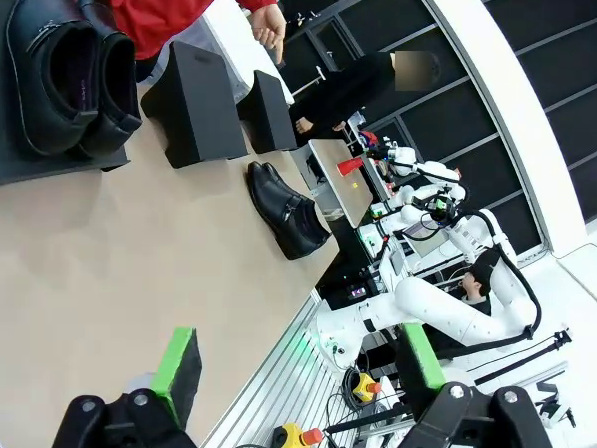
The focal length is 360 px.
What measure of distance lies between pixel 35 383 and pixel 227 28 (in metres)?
1.473

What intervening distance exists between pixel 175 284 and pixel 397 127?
4309 mm

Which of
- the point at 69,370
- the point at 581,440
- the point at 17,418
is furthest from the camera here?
the point at 581,440

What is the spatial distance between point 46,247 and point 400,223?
201.5 cm

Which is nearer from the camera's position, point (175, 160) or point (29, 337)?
point (29, 337)

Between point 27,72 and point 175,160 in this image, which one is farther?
point 175,160

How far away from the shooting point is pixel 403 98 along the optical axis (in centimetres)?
426.1

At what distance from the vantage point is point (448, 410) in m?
0.085

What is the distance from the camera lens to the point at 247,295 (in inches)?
26.75

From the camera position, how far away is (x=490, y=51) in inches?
139.37

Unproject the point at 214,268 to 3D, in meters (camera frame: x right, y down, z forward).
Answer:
(-0.149, 0.078, 0.627)

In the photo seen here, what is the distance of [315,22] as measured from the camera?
447.8 cm

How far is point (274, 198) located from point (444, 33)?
4237 millimetres

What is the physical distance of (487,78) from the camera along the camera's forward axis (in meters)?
3.628

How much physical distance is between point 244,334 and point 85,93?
0.463 metres

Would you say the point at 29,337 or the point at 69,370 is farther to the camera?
the point at 69,370

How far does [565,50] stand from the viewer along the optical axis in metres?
3.180

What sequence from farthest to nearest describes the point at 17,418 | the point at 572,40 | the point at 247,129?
1. the point at 572,40
2. the point at 247,129
3. the point at 17,418

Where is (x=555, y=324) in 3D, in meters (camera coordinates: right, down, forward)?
(2.216, 0.852, 2.486)

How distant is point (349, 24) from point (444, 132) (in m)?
1.911

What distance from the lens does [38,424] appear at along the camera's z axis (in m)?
0.247

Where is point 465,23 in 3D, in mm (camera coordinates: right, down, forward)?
(1997, -2427, 3576)

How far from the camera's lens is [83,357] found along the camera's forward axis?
334mm
